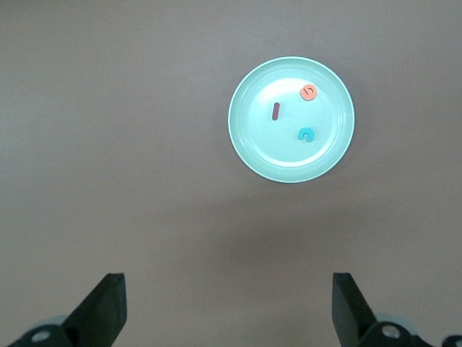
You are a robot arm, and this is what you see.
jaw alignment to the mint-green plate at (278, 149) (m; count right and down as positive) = [+0.05, -0.02]
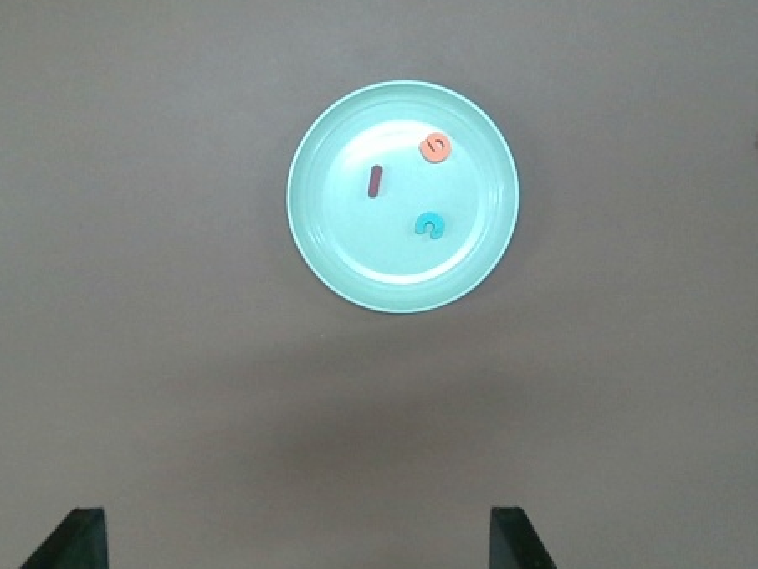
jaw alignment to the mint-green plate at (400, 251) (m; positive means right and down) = [+0.06, -0.05]
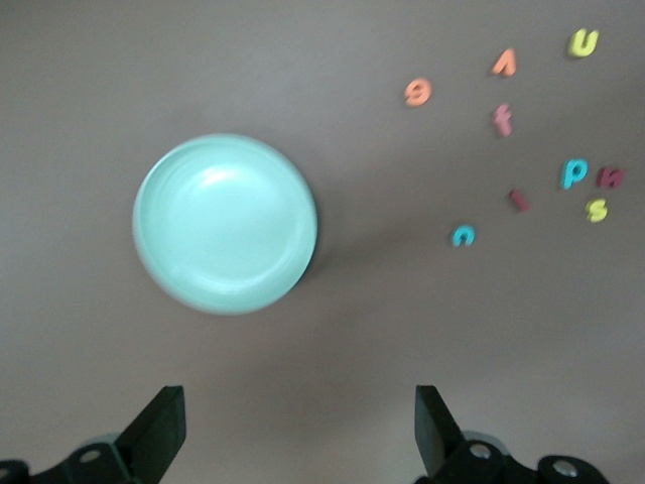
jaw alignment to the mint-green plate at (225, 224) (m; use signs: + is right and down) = [-0.10, -0.06]
